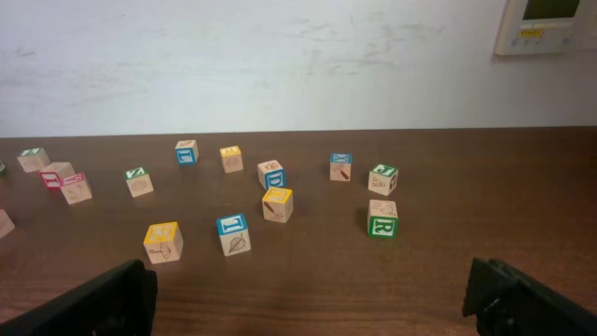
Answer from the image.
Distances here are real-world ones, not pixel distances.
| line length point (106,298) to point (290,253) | 0.273 m. |
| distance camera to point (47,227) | 0.390 m. |
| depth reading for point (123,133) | 0.647 m. |
